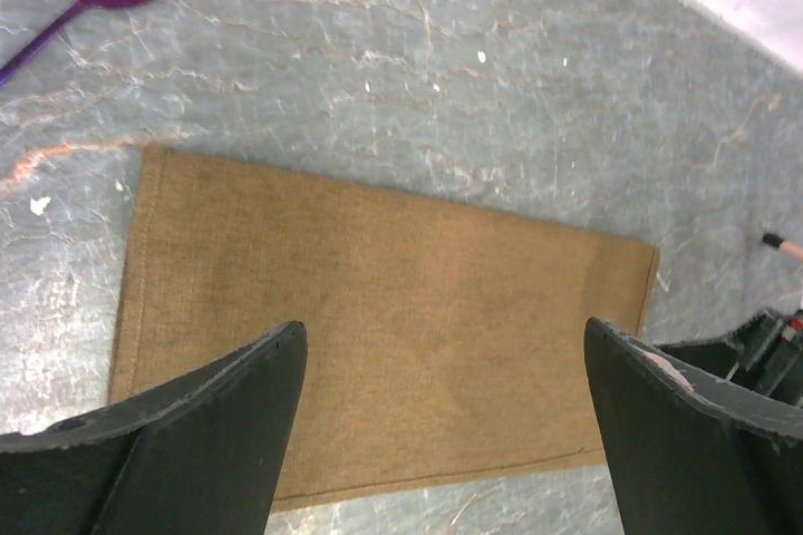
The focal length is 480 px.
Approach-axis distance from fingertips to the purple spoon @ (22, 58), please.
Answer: Around 169 mm.
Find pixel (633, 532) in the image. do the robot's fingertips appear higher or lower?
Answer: Higher.
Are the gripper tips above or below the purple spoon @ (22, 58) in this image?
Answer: Below.
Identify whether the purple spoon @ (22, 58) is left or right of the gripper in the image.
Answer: Left.
